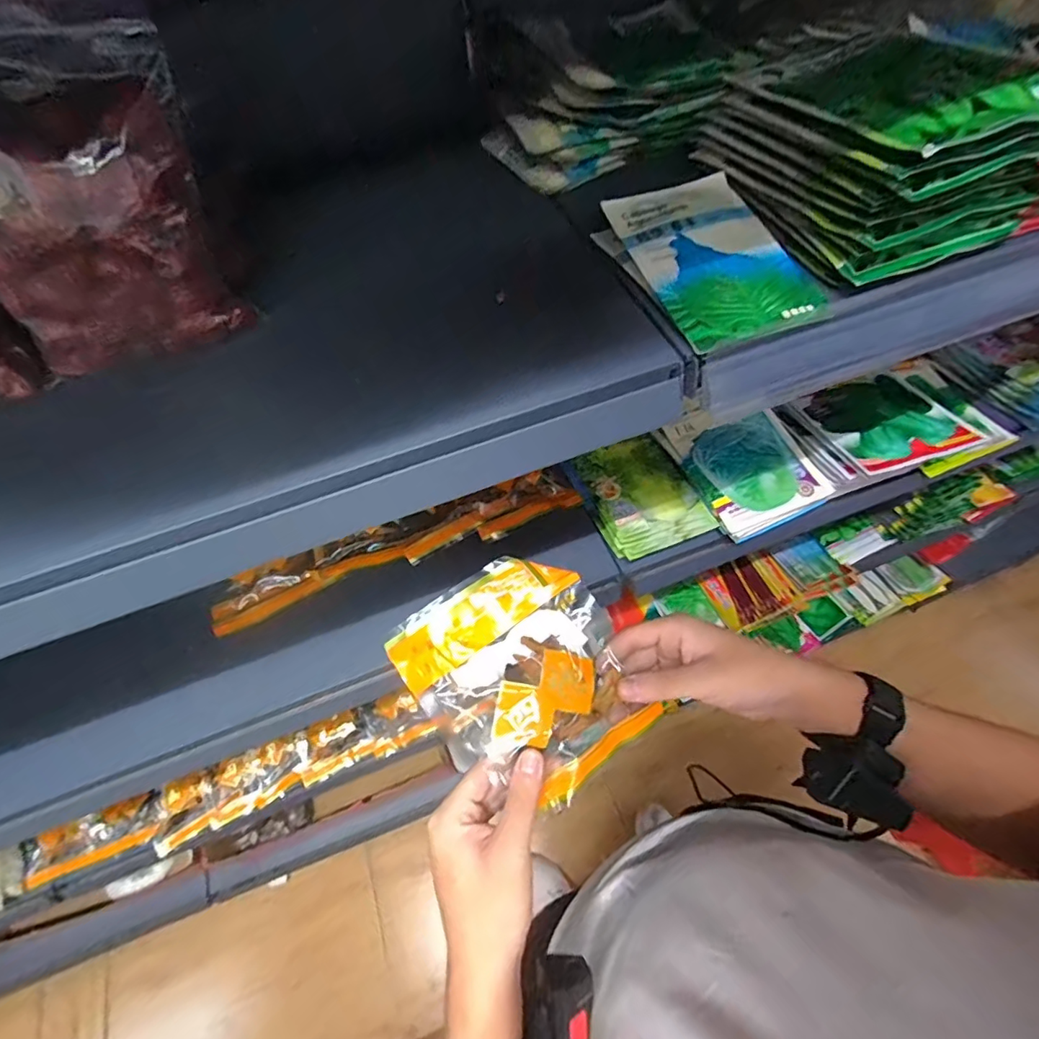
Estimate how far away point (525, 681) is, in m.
0.335
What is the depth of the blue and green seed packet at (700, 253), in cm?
34.6
